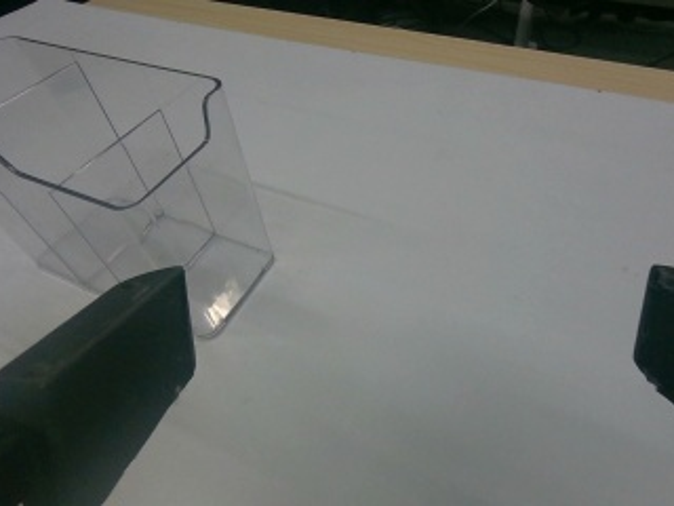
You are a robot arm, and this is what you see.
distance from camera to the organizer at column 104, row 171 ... 19 cm
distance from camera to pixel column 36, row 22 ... 53 cm
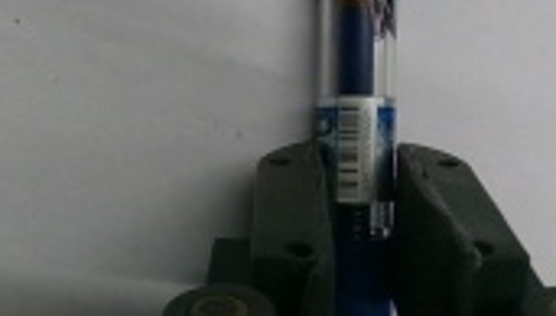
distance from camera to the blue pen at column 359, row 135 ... 9 cm
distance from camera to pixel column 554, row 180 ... 13 cm
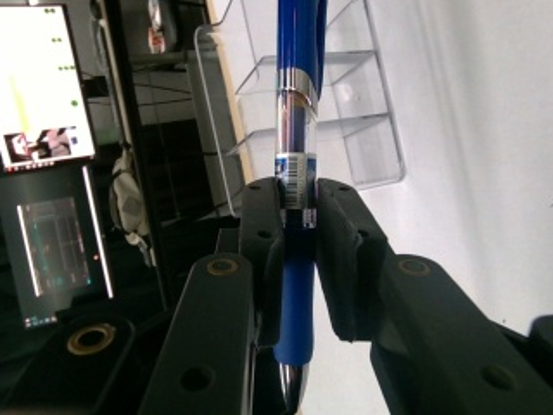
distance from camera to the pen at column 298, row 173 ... 9 cm
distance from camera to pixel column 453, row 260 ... 22 cm
